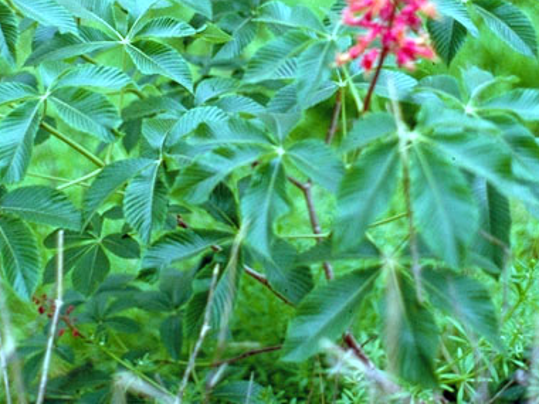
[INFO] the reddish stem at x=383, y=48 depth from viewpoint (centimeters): 141.7
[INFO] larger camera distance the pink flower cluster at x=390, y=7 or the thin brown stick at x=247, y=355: thin brown stick
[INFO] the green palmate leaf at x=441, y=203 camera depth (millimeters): 1375
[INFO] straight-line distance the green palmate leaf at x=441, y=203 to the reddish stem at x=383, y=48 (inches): 6.1
